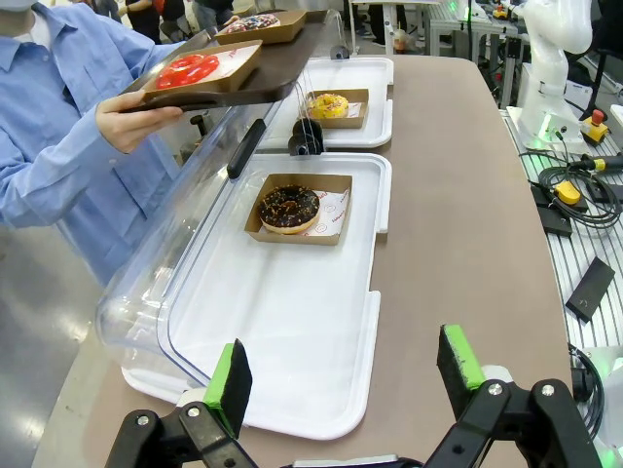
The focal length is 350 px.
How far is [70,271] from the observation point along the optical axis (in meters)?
1.799

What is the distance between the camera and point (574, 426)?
0.205ft

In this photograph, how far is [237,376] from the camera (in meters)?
0.120

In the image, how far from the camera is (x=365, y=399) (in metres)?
0.331

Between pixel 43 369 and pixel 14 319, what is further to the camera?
pixel 14 319

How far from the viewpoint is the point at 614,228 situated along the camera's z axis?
0.599 metres

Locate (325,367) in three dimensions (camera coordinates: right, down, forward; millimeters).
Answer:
(17, 145, 382)

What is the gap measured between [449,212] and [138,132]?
1.477 ft

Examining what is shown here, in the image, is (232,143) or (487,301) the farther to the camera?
(487,301)

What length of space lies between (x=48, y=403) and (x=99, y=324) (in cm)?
161.0

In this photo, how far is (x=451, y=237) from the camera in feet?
1.585

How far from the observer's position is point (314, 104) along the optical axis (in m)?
0.726

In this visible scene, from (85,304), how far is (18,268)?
914 millimetres

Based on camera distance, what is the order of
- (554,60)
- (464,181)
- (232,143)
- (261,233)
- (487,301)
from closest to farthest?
(232,143)
(487,301)
(261,233)
(464,181)
(554,60)

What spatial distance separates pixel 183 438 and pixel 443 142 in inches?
26.40

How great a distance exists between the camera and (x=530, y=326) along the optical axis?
0.372m

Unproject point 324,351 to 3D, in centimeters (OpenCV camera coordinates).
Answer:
(1.6, 13.1, 39.6)

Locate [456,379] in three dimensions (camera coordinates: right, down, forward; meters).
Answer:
(0.048, 0.047, 0.103)

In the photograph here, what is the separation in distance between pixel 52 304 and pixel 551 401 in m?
2.248

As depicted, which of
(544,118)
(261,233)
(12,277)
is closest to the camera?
(261,233)

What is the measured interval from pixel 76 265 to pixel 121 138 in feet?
6.292

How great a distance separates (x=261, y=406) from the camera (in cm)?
35.4

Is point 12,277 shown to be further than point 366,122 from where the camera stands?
Yes
